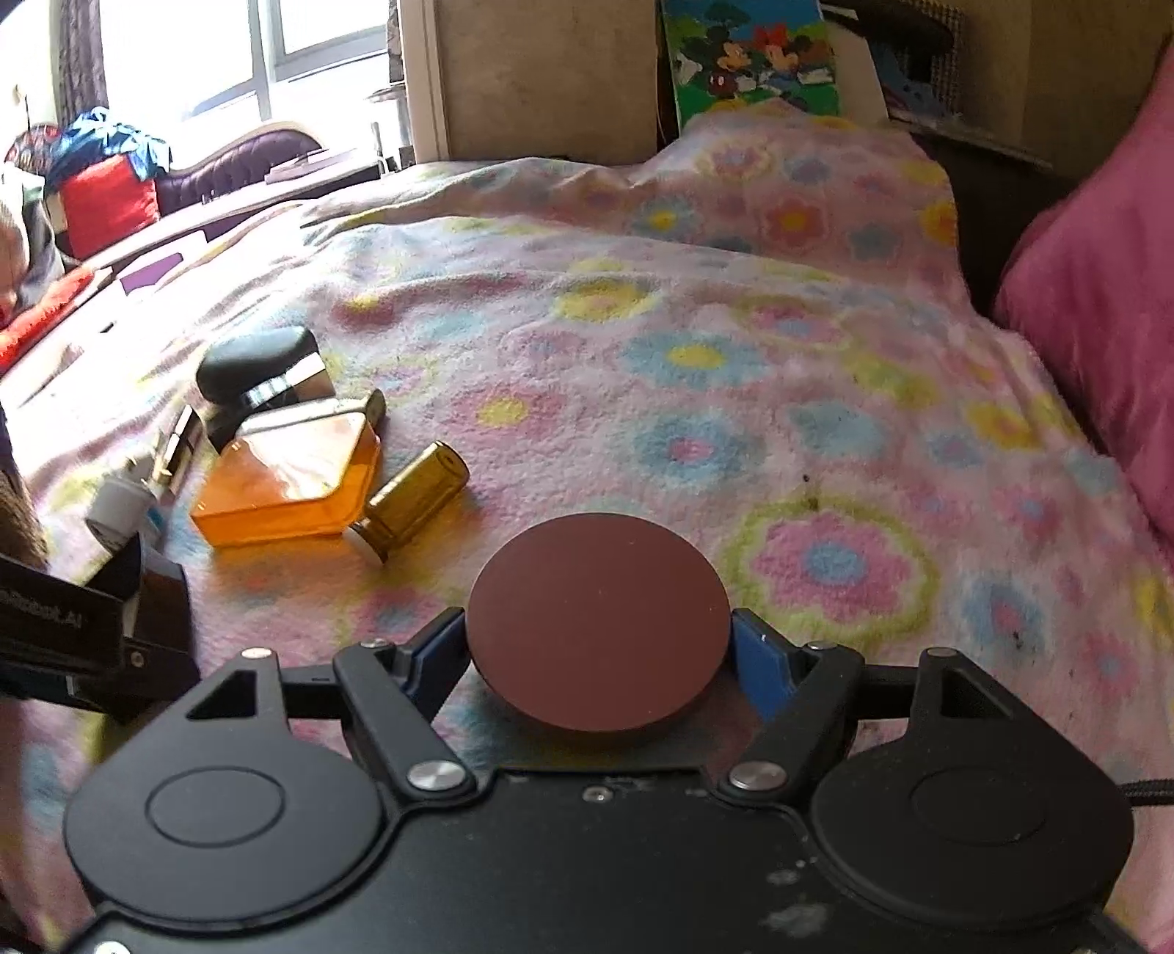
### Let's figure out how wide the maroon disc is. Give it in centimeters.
6.3

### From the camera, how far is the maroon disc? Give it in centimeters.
12.6

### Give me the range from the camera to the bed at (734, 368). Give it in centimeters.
26.2

